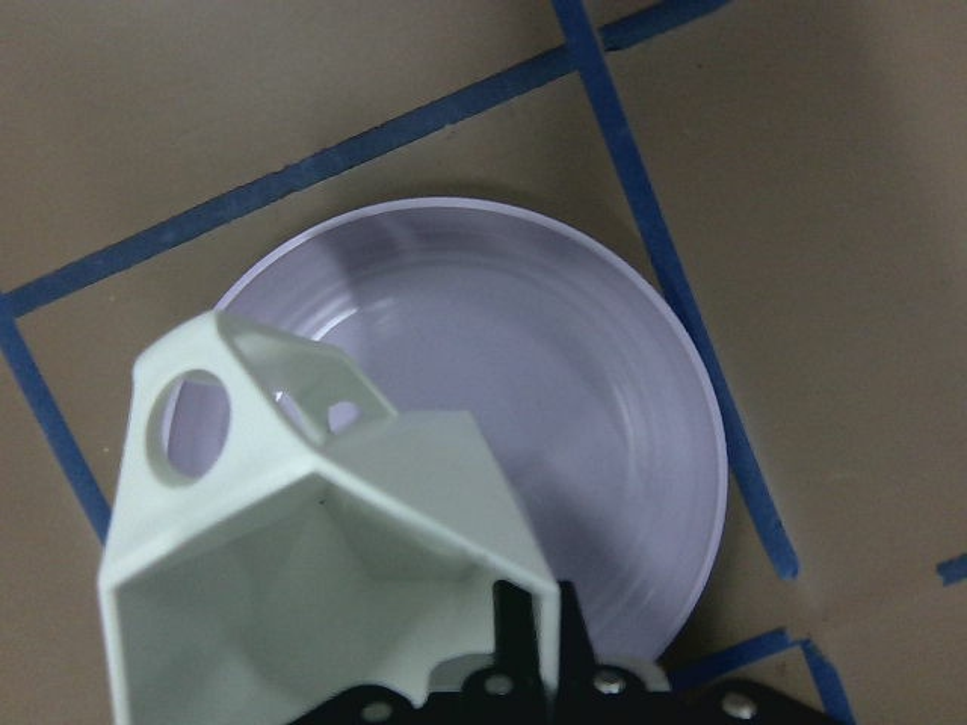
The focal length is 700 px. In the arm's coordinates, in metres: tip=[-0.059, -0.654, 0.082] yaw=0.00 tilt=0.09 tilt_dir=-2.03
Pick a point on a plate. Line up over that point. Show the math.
Plate: at (481, 308)
Spot straight below the gripper: (532, 477)
Offset right in the picture ≈ -0.018 m
Offset up in the picture ≈ 0.061 m
Picture right, in the arm's axes = (cos(yaw), sin(yaw)) = (cos(0.00), sin(0.00)) = (1.000, 0.000)
Picture up, in the arm's axes = (-sin(yaw), cos(yaw)) = (0.000, 1.000)
Move = offset right * picture right + offset up * picture up = -0.018 * (1.000, 0.000) + 0.061 * (0.000, 1.000) = (-0.018, 0.061) m
New position = tip + move = (-0.059, -0.654) + (-0.018, 0.061) = (-0.077, -0.593) m
Length of the move = sqrt((-0.018)^2 + 0.061^2) = 0.064 m
Lined up already (within 0.02 m)? 0.064 >= 0.02, so no
